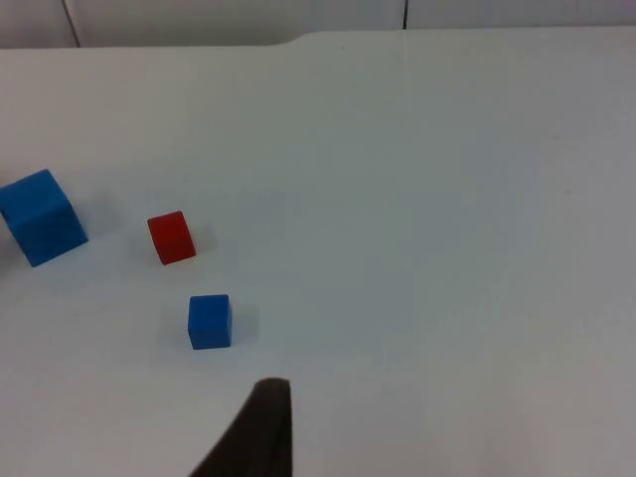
[INFO] the spot at pixel (119, 123) or the large blue cube at (40, 216) farther away: The spot at pixel (119, 123).
[INFO] the spot at pixel (144, 318) or the spot at pixel (619, 32) farther away: The spot at pixel (619, 32).
[INFO] the spot at pixel (138, 388) or the spot at pixel (455, 155) farther away: The spot at pixel (455, 155).
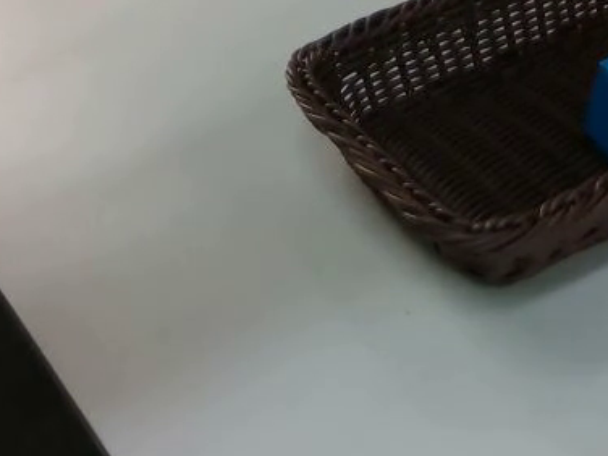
[INFO] the spot at pixel (534, 99) or the basket at (409, 206) farther away: The spot at pixel (534, 99).
[INFO] the spot at pixel (204, 38) or the spot at pixel (343, 131) farther away: The spot at pixel (204, 38).
[INFO] the spot at pixel (188, 243) or the spot at pixel (135, 406) farther away: The spot at pixel (188, 243).
